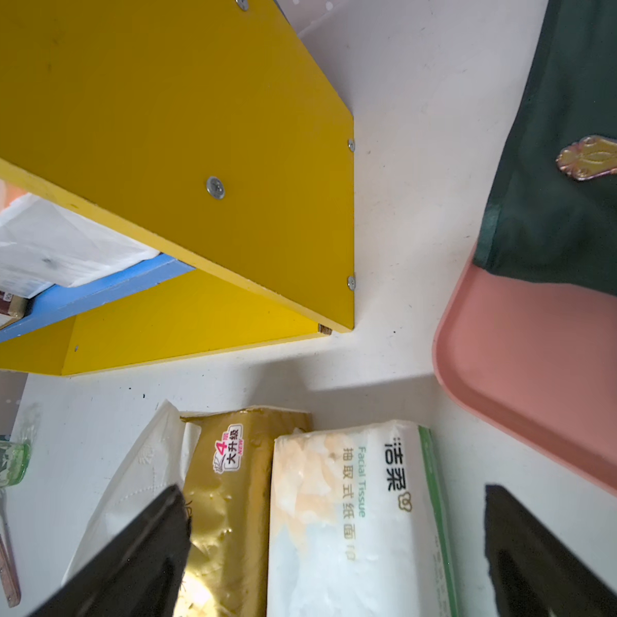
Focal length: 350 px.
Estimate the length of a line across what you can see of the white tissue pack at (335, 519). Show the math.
Actual size ≈ 9.1 cm
Edges: (271, 519), (444, 519)
Apparent size = 444 - 271 = 173 px
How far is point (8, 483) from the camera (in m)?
0.51
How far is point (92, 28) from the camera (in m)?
0.13
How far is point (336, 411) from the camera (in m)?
0.26
